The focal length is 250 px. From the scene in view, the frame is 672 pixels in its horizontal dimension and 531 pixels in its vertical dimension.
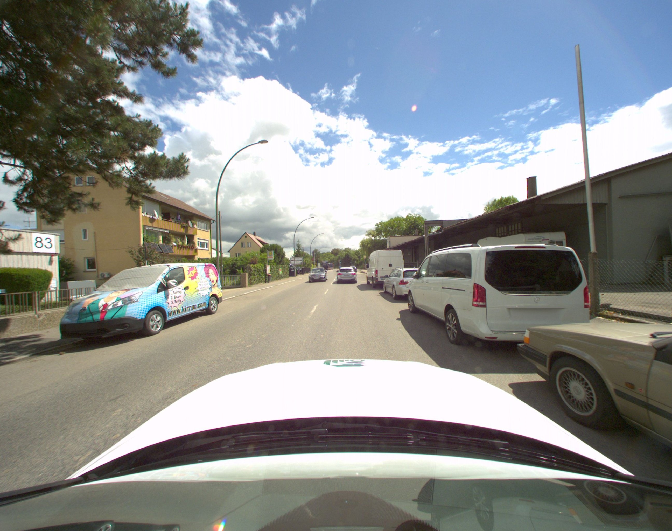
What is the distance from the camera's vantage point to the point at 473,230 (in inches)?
940

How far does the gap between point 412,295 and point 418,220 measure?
62.7 m

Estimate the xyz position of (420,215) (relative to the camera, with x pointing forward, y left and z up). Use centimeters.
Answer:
(6652, -2111, 1264)

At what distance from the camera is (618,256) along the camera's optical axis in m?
11.9

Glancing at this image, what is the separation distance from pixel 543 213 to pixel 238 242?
65.7 meters

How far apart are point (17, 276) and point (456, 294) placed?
2214 cm

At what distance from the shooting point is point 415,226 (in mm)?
65518

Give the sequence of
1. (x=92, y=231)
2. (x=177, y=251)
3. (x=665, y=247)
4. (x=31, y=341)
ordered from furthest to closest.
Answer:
(x=177, y=251) > (x=92, y=231) > (x=665, y=247) > (x=31, y=341)

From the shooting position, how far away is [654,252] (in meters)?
11.8

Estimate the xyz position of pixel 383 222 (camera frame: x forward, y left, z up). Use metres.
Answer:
(72.99, -12.45, 11.79)

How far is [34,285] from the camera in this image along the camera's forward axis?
14518 millimetres

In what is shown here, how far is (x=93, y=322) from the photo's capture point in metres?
5.42

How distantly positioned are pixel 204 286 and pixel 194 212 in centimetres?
3147

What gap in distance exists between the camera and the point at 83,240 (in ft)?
80.0

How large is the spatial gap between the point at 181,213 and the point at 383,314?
3471cm

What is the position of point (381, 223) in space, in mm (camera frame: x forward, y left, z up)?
(77701, -12610, 12214)

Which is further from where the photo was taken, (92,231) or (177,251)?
(177,251)

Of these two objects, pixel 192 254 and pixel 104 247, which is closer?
pixel 104 247

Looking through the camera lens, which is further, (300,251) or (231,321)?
(300,251)

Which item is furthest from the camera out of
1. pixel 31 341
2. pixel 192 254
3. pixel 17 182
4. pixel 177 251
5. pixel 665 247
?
pixel 192 254

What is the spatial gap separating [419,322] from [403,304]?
3.07 meters

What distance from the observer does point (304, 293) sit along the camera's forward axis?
1442cm

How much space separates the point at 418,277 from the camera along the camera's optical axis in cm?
745
